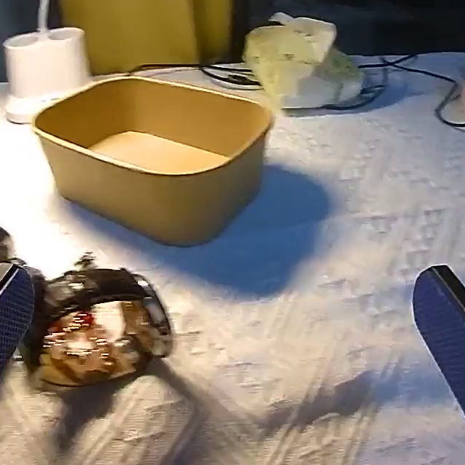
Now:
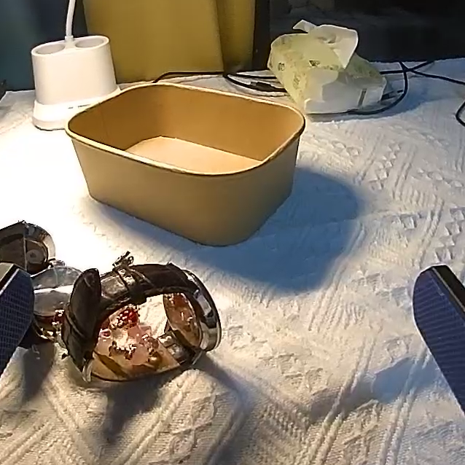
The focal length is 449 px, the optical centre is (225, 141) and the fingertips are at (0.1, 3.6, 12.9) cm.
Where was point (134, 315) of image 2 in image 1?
[90, 319]
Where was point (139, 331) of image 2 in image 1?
[95, 334]
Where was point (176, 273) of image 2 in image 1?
[127, 279]
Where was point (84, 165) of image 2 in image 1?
[51, 161]
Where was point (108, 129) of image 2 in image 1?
[75, 124]
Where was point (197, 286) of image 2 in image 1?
[149, 293]
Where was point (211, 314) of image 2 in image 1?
[164, 321]
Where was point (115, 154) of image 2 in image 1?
[78, 152]
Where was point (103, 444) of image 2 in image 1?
[57, 449]
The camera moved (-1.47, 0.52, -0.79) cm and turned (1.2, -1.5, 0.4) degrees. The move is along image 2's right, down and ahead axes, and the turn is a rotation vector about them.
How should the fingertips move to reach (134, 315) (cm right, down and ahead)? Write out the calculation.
Same point in image 1: (90, 319)
Lens distortion: too large to triangulate
Estimated depth: about 21.0 cm
Right of the camera: about -4.6 cm
Down from the camera: about 8.7 cm
Offset = (right, down, depth) - fingertips = (-4.6, 8.7, 21.0) - (0.1, 3.6, 12.9) = (-4.7, 5.1, 8.1) cm
Between the fingers? no
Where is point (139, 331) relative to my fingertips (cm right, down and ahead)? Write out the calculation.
Same point in image 1: (95, 334)
Lens distortion: too large to triangulate
Estimated depth: about 20.4 cm
Right of the camera: about -4.2 cm
Down from the camera: about 9.3 cm
Offset = (right, down, depth) - fingertips = (-4.2, 9.3, 20.4) - (0.1, 3.6, 12.9) = (-4.3, 5.7, 7.5) cm
Between the fingers? no
